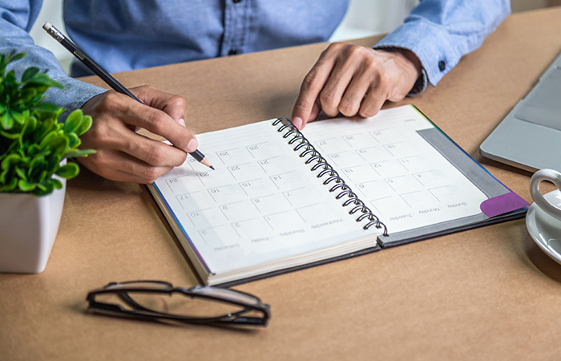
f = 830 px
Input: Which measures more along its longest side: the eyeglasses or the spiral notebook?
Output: spiral notebook
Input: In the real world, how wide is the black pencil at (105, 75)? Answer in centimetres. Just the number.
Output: 0.7
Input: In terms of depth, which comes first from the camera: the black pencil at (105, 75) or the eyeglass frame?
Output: eyeglass frame
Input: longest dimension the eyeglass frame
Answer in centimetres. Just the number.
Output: 12.5
